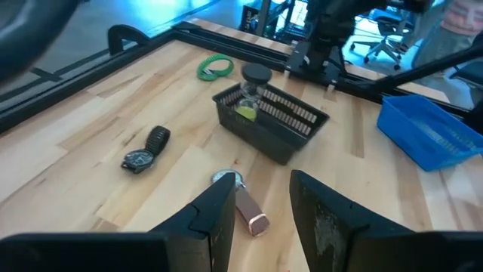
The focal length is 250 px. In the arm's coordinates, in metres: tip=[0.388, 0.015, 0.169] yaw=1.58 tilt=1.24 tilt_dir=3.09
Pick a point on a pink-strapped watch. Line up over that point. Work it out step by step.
Pink-strapped watch: at (241, 199)
Where the gripper would land: below the picture
Error right in the picture ~ 0.013 m
Error up in the picture ~ 0.108 m
Picture right, in the arm's axes = (cos(yaw), sin(yaw)) = (cos(1.58), sin(1.58)) = (-0.009, 1.000)
Picture up, in the arm's axes = (-sin(yaw), cos(yaw)) = (-1.000, -0.009)
Move = error right * picture right + error up * picture up = 0.013 * (-0.009, 1.000) + 0.108 * (-1.000, -0.009) = (-0.108, 0.012) m
Goal = tip + move = (0.388, 0.015) + (-0.108, 0.012) = (0.280, 0.027) m
Distance to move = sqrt((-0.108)**2 + 0.012**2) = 0.109 m
Lined up before moving (within 0.02 m)? 0.109 >= 0.02, so no
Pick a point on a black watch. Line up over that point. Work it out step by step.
Black watch: at (146, 149)
Where the gripper would land: below the picture
Error right in the picture ~ -0.116 m
Error up in the picture ~ 0.171 m
Picture right, in the arm's axes = (cos(yaw), sin(yaw)) = (cos(1.58), sin(1.58)) = (-0.009, 1.000)
Picture up, in the arm's axes = (-sin(yaw), cos(yaw)) = (-1.000, -0.009)
Move = error right * picture right + error up * picture up = -0.116 * (-0.009, 1.000) + 0.171 * (-1.000, -0.009) = (-0.170, -0.118) m
Goal = tip + move = (0.388, 0.015) + (-0.170, -0.118) = (0.218, -0.103) m
Distance to move = sqrt((-0.170)**2 + (-0.118)**2) = 0.207 m
Lined up before moving (within 0.02 m)? 0.207 >= 0.02, so no
